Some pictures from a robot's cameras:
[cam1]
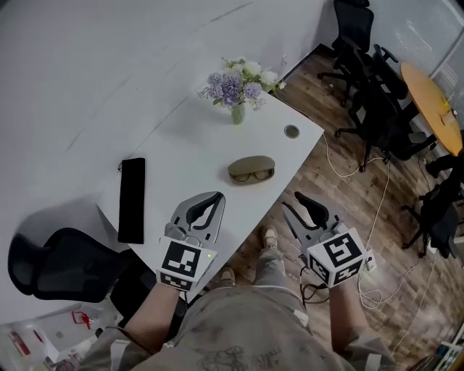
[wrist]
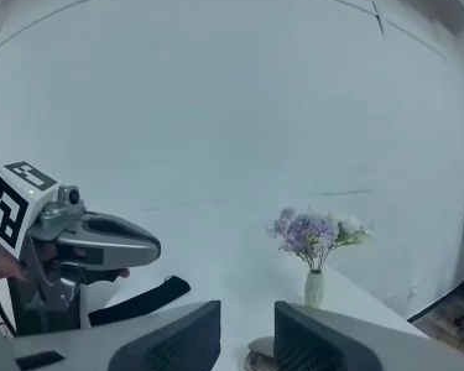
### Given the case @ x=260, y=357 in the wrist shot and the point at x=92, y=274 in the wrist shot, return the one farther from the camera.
Looks like the case @ x=260, y=357 in the wrist shot.

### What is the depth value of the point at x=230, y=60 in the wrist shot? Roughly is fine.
Roughly 70 centimeters from the viewpoint.

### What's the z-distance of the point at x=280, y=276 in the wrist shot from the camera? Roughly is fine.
I'd estimate 66 centimeters.

